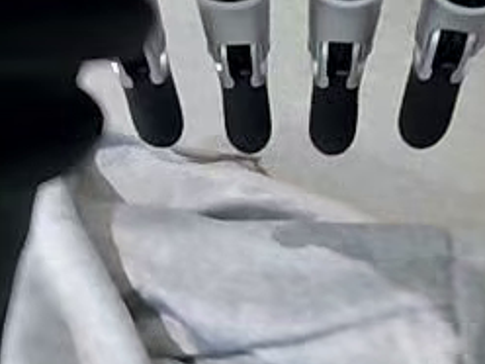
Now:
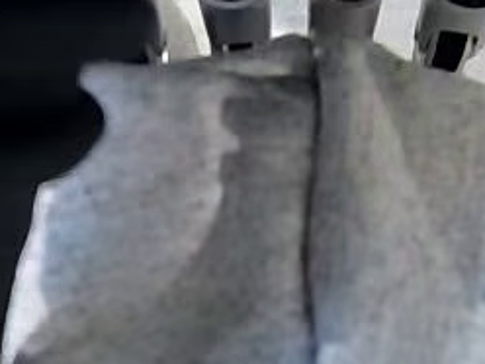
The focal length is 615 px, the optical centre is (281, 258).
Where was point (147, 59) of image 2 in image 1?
on the gripper
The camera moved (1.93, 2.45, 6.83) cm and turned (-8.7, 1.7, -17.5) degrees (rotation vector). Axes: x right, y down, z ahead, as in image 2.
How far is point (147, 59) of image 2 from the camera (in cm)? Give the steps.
In image 1: it moves with the camera, so can't triangulate
Estimated depth ≈ 12.1 cm
